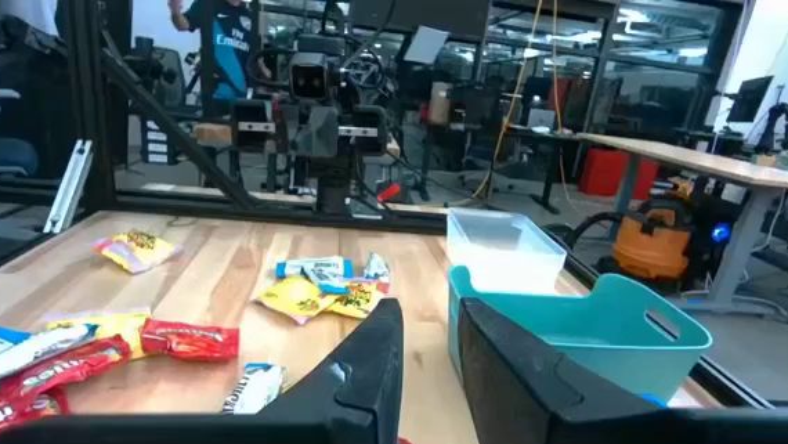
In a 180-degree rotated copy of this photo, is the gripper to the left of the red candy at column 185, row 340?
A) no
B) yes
B) yes
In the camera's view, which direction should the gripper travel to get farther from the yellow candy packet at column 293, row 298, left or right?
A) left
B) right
B) right
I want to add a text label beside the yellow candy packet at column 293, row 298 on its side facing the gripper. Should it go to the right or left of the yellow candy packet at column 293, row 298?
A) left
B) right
B) right
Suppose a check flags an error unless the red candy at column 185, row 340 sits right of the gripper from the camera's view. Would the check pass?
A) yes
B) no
B) no
